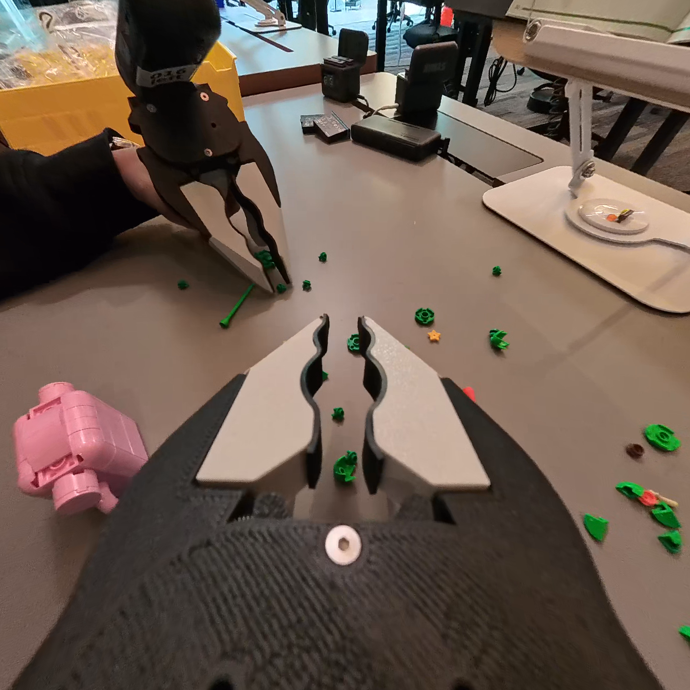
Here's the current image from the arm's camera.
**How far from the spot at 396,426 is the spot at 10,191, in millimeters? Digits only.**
363

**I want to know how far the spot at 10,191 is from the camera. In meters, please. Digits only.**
0.239

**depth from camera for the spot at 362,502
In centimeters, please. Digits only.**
16.5

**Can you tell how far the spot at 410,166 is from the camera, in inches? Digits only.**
15.9

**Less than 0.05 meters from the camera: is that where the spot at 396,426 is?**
no

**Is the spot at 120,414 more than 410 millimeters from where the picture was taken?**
no

